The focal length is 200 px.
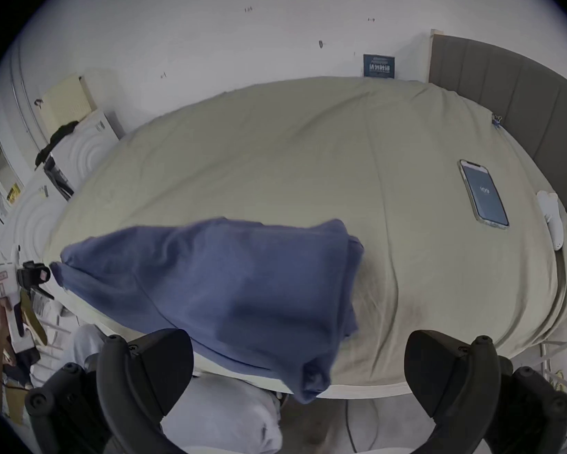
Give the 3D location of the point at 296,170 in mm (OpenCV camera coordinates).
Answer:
(19, -88, 298)

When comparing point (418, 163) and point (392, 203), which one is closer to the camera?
point (392, 203)

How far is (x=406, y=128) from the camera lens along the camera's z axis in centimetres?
33.1

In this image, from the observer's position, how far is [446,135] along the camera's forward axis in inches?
11.75

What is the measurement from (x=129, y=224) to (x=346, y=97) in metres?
0.630

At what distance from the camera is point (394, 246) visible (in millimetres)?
194

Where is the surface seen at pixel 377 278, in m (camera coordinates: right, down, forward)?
(0.095, 0.051, 0.178)

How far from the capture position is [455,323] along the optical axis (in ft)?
0.417

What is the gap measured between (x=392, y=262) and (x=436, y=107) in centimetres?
53.3

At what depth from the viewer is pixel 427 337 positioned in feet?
0.201

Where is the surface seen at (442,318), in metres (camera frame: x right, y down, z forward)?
(0.157, 0.089, 0.135)

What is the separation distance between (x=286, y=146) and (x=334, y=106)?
22.7cm

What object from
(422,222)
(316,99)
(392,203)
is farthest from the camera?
(316,99)

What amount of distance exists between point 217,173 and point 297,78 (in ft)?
3.116

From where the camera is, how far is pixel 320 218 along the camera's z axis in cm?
23.5

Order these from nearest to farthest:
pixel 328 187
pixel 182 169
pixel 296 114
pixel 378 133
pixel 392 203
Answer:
pixel 392 203
pixel 328 187
pixel 378 133
pixel 182 169
pixel 296 114

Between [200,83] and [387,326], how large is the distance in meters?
1.376

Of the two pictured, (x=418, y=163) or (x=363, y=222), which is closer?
(x=363, y=222)

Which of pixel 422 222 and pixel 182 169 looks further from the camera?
pixel 182 169

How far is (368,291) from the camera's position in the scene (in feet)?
0.569

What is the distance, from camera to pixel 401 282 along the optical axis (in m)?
0.169

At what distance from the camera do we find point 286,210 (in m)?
0.253

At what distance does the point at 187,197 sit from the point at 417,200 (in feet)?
1.179
